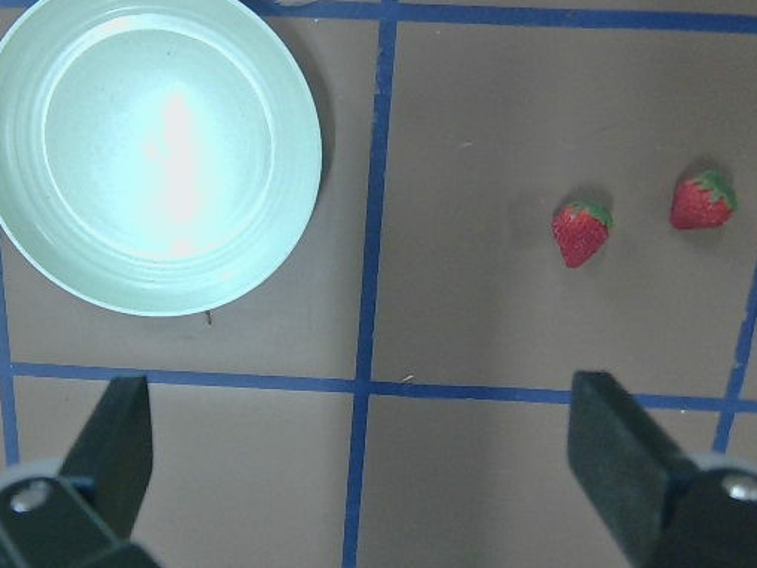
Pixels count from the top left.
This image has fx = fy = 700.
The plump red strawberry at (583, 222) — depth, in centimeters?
39 cm
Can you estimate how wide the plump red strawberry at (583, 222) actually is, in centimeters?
3 cm
